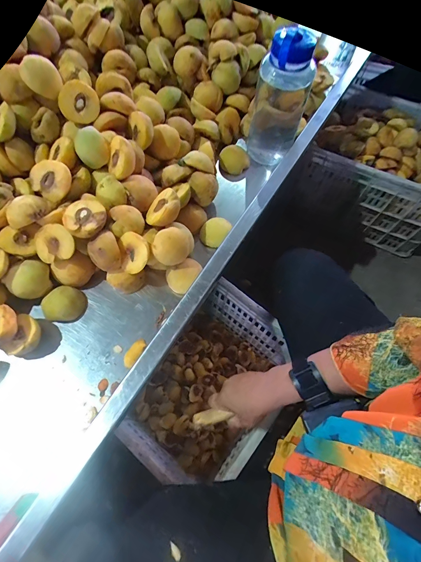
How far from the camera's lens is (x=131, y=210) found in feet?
1.47

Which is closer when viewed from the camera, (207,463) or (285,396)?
(285,396)

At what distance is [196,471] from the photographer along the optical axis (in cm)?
61.2

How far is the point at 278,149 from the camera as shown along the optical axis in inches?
24.47

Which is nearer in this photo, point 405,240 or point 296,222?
point 405,240

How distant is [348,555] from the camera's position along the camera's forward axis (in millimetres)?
230

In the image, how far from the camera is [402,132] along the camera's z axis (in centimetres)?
86.2

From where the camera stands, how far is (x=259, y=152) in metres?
0.63

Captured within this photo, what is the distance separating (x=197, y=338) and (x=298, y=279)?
33.8 centimetres

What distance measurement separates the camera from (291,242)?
116.2cm

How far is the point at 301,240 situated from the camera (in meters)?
1.14

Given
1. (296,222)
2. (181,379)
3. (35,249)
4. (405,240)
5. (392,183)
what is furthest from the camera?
(296,222)

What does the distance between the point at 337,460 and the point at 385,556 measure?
0.282 feet

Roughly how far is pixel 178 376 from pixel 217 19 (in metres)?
0.84

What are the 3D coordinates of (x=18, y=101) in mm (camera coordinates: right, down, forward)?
(-313, -292, 478)

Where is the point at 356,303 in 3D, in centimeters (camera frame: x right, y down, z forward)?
(25.8, 4.0, 51.7)

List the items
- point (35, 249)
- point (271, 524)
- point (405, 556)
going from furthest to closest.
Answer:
1. point (35, 249)
2. point (271, 524)
3. point (405, 556)

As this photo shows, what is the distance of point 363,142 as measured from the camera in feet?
2.77

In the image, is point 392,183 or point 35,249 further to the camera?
point 392,183

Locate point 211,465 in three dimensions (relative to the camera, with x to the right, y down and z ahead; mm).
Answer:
(2, 389, 617)

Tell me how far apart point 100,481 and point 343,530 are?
14.32 inches

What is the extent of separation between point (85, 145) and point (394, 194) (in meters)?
0.81

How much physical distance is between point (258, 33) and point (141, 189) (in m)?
0.61
